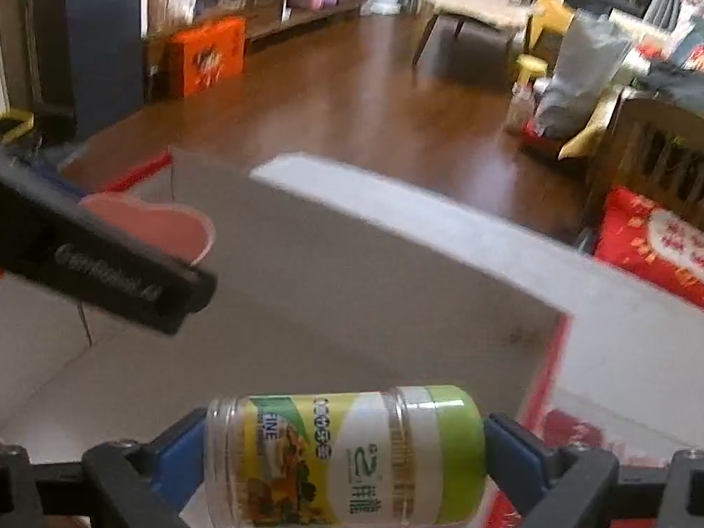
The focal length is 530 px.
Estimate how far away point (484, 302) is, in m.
0.289
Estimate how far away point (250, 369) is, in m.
0.344
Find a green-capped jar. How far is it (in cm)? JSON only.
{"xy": [344, 461], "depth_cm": 11.8}
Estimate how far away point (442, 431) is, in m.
0.121
